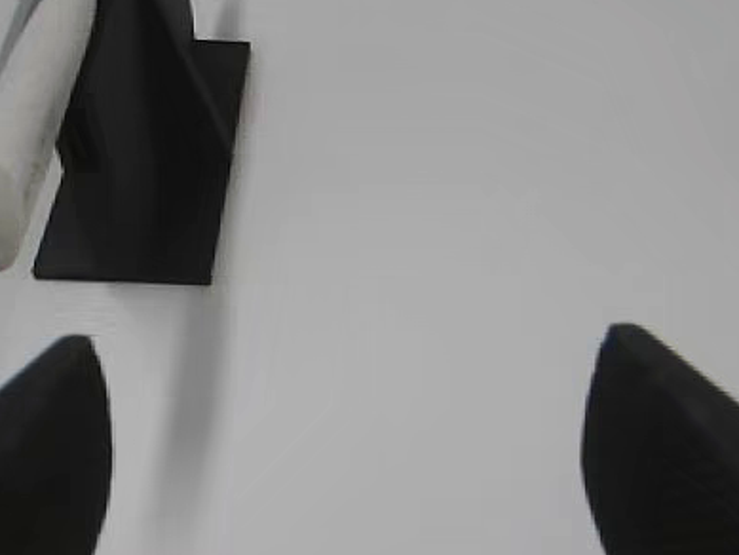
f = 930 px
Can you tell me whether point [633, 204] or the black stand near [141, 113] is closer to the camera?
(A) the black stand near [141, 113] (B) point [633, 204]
A

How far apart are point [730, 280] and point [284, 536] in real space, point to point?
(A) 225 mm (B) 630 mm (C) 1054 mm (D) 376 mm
A

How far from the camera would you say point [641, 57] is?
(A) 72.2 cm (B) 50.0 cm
B

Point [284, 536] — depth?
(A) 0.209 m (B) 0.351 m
B

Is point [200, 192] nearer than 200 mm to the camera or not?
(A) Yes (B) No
B

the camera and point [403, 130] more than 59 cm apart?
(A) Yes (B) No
B

